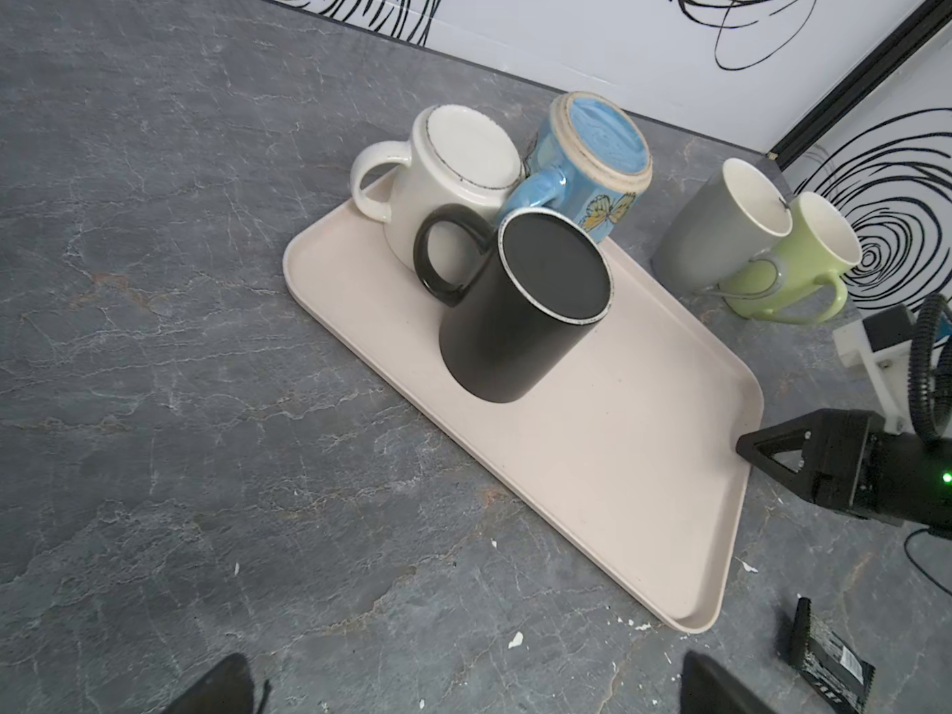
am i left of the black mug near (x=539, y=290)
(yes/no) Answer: Yes
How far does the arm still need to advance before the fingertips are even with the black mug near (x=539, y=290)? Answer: The black mug near (x=539, y=290) lies ahead of the gripper tips, along the gripper axis, by 19.5 centimeters.
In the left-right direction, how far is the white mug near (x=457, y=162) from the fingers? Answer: I need to move sideways to line up with the white mug near (x=457, y=162), and the move is 0.3 centimeters left.
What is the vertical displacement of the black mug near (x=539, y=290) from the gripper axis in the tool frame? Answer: In the gripper frame, the vertical correction needed to align with the black mug near (x=539, y=290) is 3.1 centimeters up.
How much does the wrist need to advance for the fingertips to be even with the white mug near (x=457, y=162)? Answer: Measured along the approach axis, the fingertips are short of the white mug near (x=457, y=162) by 26.9 centimeters.
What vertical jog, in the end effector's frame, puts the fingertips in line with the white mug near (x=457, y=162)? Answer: In the wrist camera image, the vertical offset of the white mug near (x=457, y=162) from the gripper's pointing line is 9.1 centimeters up.
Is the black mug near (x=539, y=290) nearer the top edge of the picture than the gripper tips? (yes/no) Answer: Yes.
